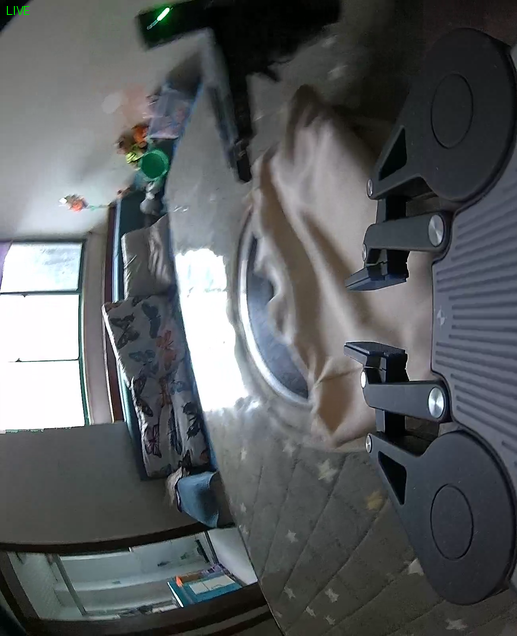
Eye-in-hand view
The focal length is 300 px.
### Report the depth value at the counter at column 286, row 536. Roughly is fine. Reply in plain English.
Estimated at 0.3 m.

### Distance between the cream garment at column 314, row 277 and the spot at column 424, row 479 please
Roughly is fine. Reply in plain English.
About 0.2 m apart.

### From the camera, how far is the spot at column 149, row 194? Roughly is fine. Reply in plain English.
Somewhere near 2.1 m.

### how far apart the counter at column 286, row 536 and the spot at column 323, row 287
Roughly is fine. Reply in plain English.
That's roughly 0.3 m.

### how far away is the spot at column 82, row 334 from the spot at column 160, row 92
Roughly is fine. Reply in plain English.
I'd say 2.2 m.

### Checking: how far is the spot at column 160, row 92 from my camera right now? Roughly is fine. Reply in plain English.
The depth is 1.7 m.

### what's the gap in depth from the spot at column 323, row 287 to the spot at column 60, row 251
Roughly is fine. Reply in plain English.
It's 2.4 m deeper.

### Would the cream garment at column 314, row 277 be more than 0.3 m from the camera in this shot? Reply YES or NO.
NO

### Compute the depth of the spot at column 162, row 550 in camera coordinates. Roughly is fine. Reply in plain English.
2.9 m, roughly.

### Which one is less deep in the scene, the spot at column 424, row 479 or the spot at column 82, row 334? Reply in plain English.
The spot at column 424, row 479 is in front.

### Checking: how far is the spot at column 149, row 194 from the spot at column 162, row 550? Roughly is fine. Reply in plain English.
4.3 m or so.

